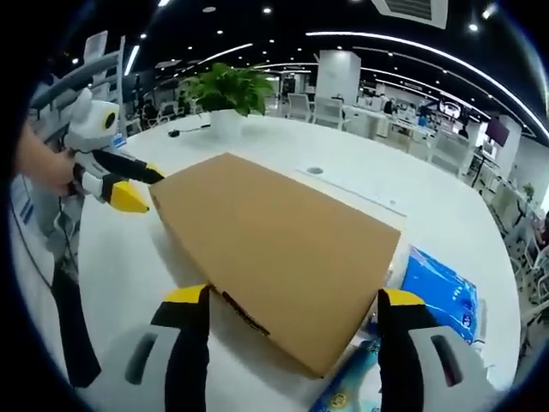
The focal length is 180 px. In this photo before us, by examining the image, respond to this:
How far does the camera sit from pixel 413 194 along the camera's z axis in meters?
0.419

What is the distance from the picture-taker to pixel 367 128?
2.691 meters

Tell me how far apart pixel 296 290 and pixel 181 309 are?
0.070m

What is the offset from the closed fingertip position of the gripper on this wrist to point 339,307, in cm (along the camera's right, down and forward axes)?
(2.0, 0.5, -3.1)

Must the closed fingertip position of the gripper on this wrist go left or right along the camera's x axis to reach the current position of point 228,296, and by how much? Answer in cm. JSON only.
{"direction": "left", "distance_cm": 4.9}

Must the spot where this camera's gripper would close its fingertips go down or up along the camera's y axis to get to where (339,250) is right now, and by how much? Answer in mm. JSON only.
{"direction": "up", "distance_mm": 23}

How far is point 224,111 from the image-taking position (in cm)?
58.9

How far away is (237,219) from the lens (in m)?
0.158

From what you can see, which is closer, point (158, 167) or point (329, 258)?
point (329, 258)

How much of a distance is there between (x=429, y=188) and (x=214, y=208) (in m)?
0.618

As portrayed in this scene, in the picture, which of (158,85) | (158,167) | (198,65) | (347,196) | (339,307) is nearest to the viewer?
(339,307)

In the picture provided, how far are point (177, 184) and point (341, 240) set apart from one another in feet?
0.669

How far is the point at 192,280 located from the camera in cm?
20.1

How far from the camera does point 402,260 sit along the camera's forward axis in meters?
0.242

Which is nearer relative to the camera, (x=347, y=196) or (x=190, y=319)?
(x=190, y=319)

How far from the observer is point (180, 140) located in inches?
27.92

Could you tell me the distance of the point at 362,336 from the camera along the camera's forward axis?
15.5 cm

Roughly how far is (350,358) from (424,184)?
0.586 meters

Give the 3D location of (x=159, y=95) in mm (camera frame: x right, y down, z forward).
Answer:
(-4633, -4079, 4290)

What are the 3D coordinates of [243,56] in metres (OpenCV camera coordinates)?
(-1.615, -5.507, 4.636)

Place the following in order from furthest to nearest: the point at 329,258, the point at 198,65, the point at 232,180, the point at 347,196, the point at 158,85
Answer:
the point at 198,65, the point at 158,85, the point at 347,196, the point at 232,180, the point at 329,258

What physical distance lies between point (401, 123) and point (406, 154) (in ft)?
7.811

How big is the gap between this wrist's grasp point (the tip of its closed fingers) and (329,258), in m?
0.027

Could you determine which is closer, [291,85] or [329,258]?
[329,258]

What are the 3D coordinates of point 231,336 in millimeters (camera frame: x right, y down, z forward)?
(-61, 136, 152)

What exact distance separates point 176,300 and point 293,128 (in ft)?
3.061

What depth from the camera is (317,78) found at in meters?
4.370
